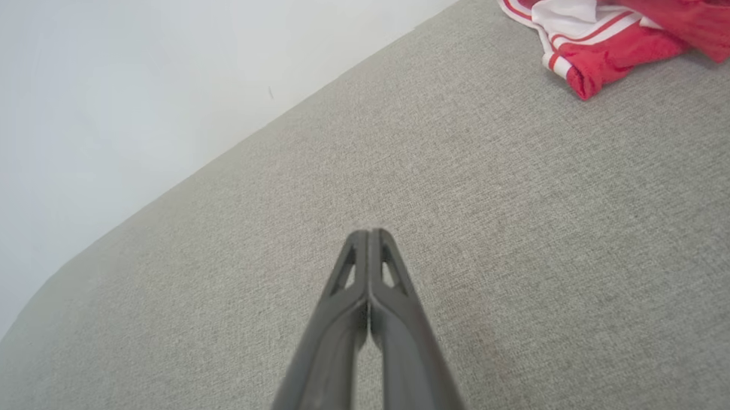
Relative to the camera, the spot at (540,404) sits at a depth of 0.127 m.
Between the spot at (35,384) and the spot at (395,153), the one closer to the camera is the spot at (395,153).
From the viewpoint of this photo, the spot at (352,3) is 0.543 m away.
